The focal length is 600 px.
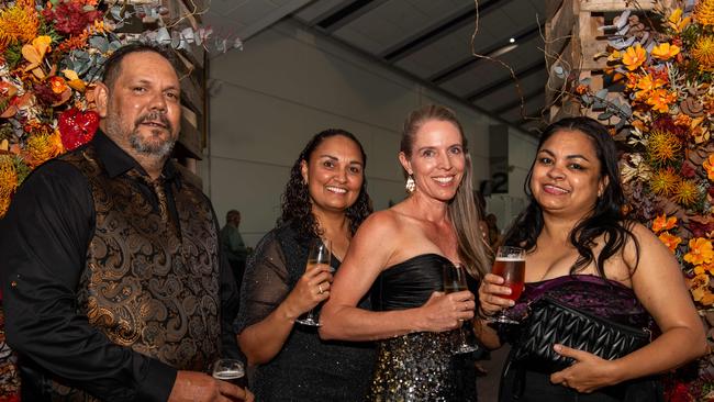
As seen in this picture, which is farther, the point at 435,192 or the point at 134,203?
the point at 435,192

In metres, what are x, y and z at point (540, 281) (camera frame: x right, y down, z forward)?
(0.67, 0.29, 2.18)

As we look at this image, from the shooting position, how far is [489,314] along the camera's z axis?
6.82ft

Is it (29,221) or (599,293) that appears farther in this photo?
(599,293)

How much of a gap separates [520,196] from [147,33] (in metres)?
19.7

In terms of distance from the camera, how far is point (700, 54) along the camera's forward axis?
2350 mm

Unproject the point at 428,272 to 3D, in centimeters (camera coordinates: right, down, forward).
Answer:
(25, 25, 209)

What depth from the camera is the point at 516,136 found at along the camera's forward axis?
2016cm

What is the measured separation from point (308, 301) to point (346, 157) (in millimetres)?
772

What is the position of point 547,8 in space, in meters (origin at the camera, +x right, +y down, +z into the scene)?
(1.18, -1.19, 3.70)

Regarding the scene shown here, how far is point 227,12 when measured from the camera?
6.80 m

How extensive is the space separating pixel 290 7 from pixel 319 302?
5939mm

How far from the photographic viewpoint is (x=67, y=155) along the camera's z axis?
177 centimetres

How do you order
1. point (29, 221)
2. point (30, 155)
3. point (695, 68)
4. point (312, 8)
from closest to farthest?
1. point (29, 221)
2. point (30, 155)
3. point (695, 68)
4. point (312, 8)

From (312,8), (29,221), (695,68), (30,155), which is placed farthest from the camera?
(312,8)

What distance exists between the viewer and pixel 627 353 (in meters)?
1.98

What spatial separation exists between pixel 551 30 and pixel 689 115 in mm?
1263

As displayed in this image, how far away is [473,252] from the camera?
2344mm

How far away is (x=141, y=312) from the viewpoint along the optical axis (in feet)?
5.58

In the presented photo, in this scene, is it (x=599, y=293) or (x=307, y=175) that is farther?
(x=307, y=175)

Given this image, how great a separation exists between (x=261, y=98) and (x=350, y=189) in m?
6.33

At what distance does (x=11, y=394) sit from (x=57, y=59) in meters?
1.13

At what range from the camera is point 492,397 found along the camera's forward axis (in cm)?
510
